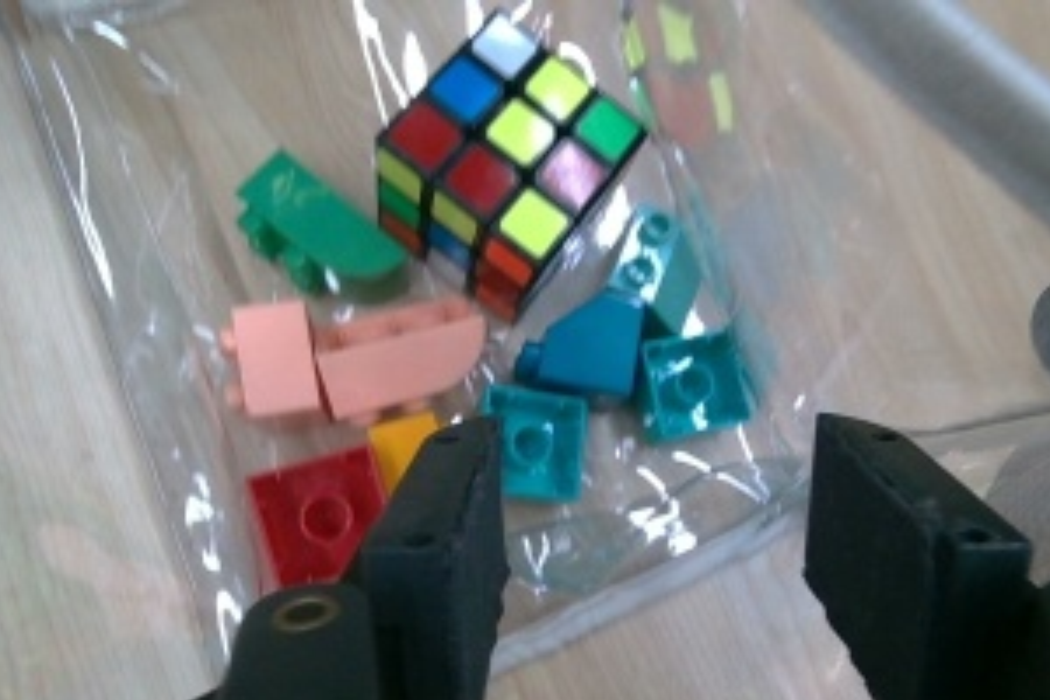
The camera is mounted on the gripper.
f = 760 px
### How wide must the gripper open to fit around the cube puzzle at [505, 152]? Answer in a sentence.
I'd say 5.3 centimeters.

